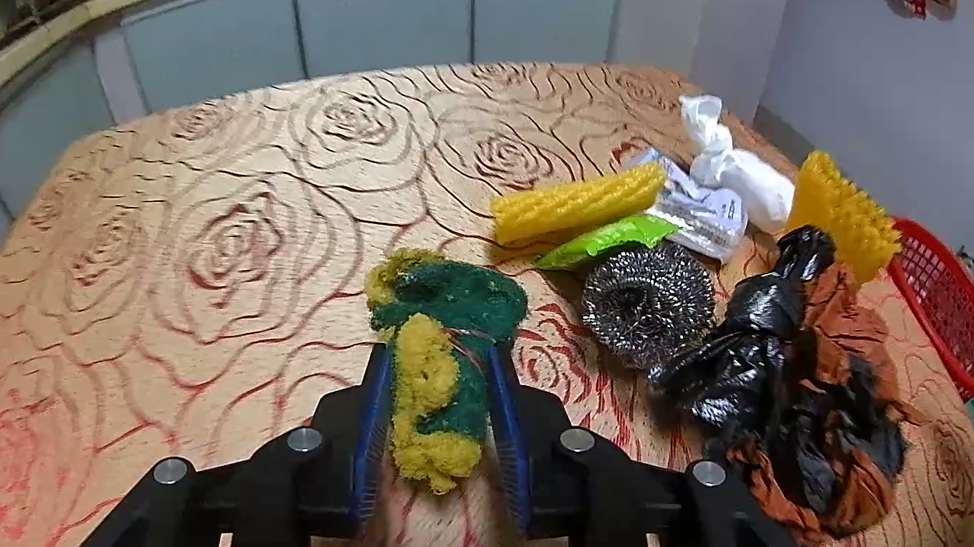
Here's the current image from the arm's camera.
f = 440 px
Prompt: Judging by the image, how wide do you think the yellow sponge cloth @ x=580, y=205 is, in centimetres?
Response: 2

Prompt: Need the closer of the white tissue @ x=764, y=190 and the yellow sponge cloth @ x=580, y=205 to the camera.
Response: yellow sponge cloth

